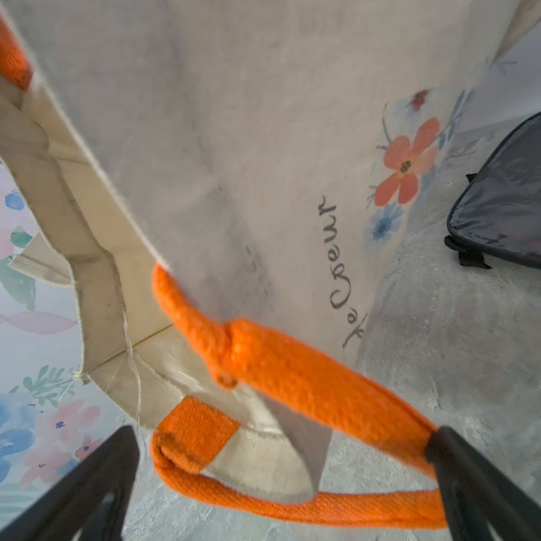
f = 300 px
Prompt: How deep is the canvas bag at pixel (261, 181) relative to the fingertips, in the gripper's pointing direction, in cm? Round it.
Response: Something like 4 centimetres.

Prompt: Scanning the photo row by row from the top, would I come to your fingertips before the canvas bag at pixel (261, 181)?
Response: No.

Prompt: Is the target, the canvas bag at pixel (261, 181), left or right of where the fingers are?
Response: Left.

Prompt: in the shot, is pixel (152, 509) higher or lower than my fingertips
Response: In the shot, pixel (152, 509) appears lower than the fingertips.

